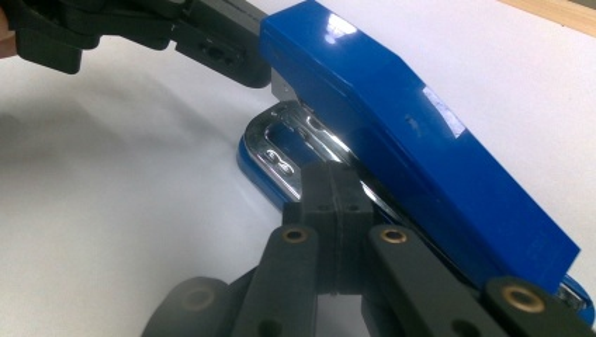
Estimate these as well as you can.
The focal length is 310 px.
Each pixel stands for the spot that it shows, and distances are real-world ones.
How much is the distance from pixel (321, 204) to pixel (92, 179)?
around 11.4 centimeters
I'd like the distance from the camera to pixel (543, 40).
around 19.6 centimeters
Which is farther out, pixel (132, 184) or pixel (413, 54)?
pixel (413, 54)
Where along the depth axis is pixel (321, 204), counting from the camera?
around 6.8 centimeters
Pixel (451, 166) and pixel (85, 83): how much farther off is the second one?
around 8.7 centimeters
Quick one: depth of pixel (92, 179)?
around 13.2 centimeters
